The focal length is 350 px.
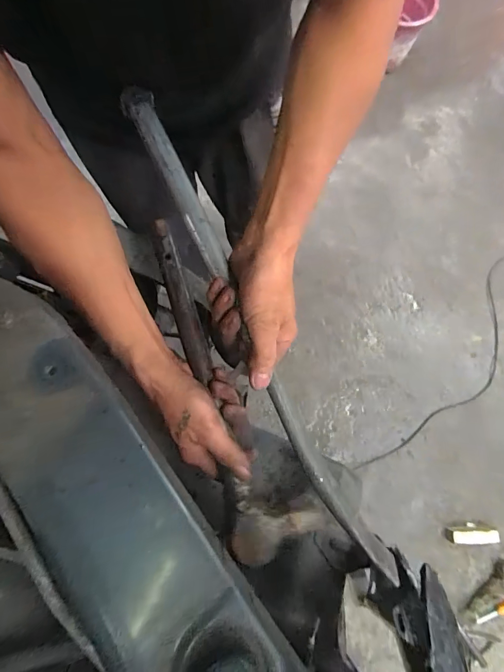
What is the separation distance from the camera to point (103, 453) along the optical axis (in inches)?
7.37

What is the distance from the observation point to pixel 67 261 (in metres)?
0.313

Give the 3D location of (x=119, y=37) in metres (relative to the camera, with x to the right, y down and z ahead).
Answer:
(-0.151, -0.339, 0.395)

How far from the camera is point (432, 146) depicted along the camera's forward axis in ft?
4.709

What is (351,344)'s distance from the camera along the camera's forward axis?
1252 mm

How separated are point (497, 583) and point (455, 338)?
79.4cm

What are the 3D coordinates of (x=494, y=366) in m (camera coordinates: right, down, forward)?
(0.873, 0.109, 1.250)

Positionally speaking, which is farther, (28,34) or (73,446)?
(28,34)

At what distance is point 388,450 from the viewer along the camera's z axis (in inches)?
46.06

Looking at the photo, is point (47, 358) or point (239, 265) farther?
point (239, 265)

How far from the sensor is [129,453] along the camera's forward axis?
19.1 centimetres

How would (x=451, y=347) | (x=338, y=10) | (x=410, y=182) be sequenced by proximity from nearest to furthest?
(x=338, y=10), (x=451, y=347), (x=410, y=182)

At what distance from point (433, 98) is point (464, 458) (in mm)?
1502

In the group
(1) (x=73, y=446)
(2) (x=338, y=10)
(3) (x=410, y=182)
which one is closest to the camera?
(1) (x=73, y=446)

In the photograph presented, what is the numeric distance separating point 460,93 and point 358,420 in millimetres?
1493

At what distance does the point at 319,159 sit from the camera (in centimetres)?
31.3

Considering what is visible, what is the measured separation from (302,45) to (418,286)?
1168 mm

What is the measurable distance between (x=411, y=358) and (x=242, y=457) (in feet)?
3.600

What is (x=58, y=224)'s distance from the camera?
12.33 inches

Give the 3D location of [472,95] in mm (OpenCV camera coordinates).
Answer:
(966, -1057, 1522)

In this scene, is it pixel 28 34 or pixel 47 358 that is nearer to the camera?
pixel 47 358

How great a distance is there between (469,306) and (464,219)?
0.353 metres

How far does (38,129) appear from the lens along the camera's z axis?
305mm
